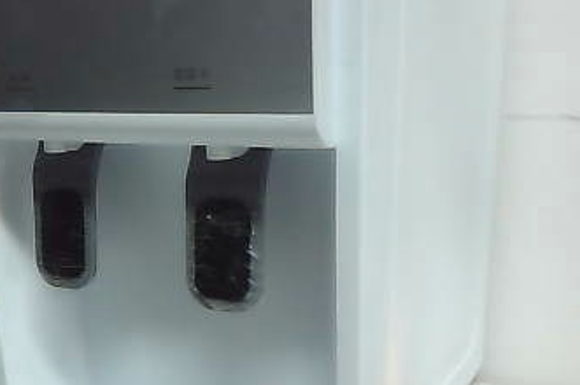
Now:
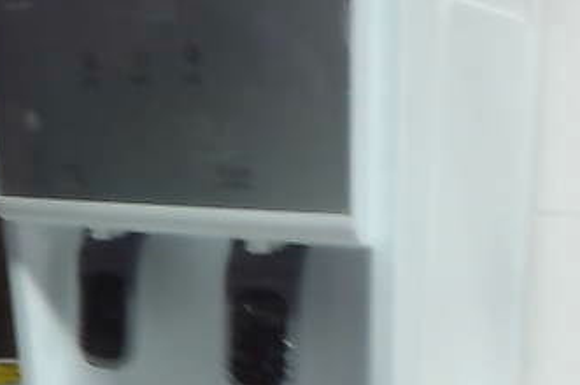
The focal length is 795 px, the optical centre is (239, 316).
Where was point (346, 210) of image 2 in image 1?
[308, 109]
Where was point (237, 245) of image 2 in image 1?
[197, 152]
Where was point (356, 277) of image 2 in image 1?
[320, 179]
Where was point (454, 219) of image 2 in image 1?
[419, 120]
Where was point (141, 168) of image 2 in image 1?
[91, 73]
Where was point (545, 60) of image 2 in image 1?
out of view
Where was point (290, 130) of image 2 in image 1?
[245, 24]
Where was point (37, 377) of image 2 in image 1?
out of view
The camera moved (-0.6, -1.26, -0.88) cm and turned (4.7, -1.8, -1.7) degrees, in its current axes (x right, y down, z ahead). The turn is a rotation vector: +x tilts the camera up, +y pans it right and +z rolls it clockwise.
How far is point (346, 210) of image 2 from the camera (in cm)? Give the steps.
In image 1: (308, 109)
Lens distortion: small
With the camera's turn undone = (308, 109) rotated by (-4.7, 1.8, 1.7) degrees = (337, 179)
Disparity in y = 179 − 210 = -31 px
Pixels from centre = 179 − 316 = -137 px
Depth = (focal length × move down − pixels from centre × move ahead) ÷ disparity = (795 × (-1.26) − (-137) × (-0.88)) ÷ (-31) = (-1001.7 − 120.56) ÷ (-31) = -1122.26 ÷ (-31) = 36.2 cm
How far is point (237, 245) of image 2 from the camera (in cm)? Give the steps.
In image 1: (197, 152)
Lens distortion: small
With the camera's turn undone = (197, 152) rotated by (-4.7, 1.8, 1.7) degrees = (226, 218)
Disparity in y = 218 − 245 = -27 px
Pixels from centre = 218 − 316 = -98 px
Depth = (focal length × move down − pixels from centre × move ahead) ÷ disparity = (795 × (-1.26) − (-98) × (-0.88)) ÷ (-27) = (-1001.7 − 86.24) ÷ (-27) = -1087.94 ÷ (-27) = 40.3 cm
